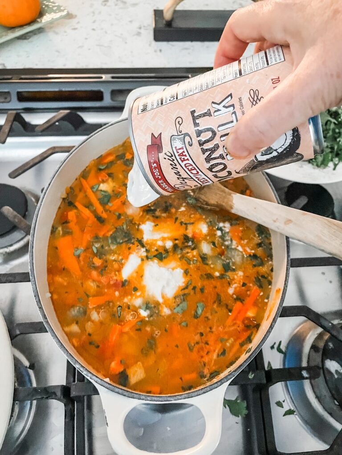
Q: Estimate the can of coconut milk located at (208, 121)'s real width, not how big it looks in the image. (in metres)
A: Around 0.066 metres, I'd say.
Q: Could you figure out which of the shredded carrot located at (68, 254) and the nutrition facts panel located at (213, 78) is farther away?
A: The shredded carrot is more distant.
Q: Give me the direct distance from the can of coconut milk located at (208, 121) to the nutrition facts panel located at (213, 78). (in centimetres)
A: My estimate is 2.8 centimetres.
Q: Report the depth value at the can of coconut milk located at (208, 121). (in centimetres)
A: The camera is 31.4 centimetres from the can of coconut milk located at (208, 121).
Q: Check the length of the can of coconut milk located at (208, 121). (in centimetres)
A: 11.6 centimetres or so.
